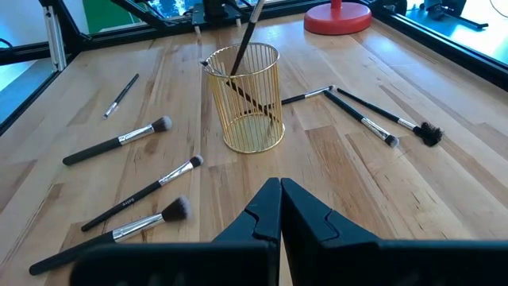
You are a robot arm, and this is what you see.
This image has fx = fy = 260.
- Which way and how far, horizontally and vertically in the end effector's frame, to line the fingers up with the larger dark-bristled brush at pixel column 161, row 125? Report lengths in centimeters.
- left 14.6 cm, then down 4.7 cm
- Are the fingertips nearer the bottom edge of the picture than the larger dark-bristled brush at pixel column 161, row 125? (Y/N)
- Y
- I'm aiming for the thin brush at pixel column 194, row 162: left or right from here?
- left
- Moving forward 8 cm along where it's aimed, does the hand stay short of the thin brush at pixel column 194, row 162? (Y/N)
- Y
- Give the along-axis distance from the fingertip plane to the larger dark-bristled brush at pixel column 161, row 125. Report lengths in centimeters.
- roughly 25.0 cm
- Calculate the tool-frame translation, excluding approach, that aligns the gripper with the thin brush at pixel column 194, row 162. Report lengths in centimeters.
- left 8.5 cm, then down 7.1 cm
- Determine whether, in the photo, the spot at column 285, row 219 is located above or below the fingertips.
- below
